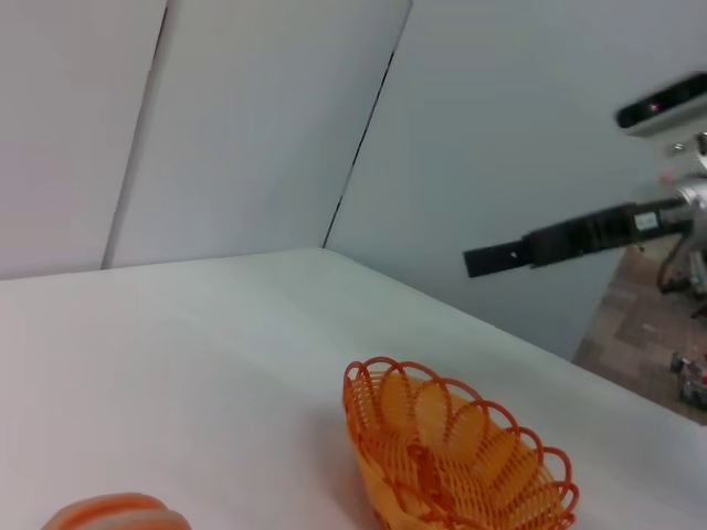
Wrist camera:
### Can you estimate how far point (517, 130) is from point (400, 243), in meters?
0.21 meters

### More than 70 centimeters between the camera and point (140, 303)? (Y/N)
N

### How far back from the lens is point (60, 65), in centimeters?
45 centimeters

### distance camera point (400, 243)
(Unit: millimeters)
910 millimeters

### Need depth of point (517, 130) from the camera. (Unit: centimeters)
84 centimeters

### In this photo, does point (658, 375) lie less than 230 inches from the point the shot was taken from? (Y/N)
Y

